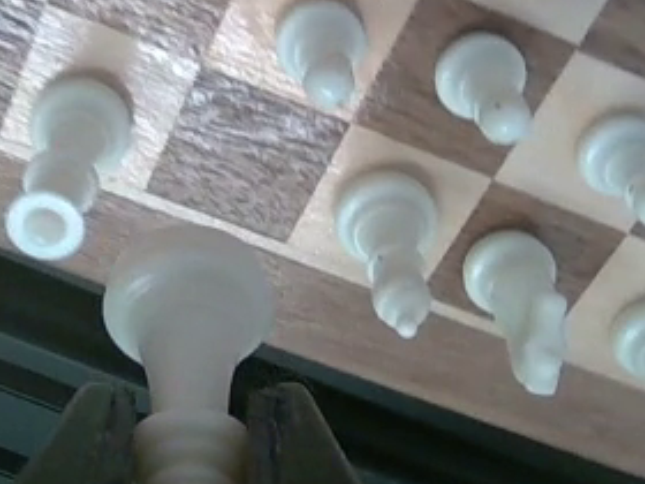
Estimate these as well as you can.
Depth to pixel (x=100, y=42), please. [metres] 0.160 metres
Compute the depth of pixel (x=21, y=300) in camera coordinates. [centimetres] 22.9 centimetres
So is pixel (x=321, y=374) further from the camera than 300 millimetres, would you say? no
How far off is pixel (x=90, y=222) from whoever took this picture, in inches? 7.1 inches
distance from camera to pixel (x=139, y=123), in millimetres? 170 millimetres
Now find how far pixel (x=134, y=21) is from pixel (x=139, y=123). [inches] 0.8 inches
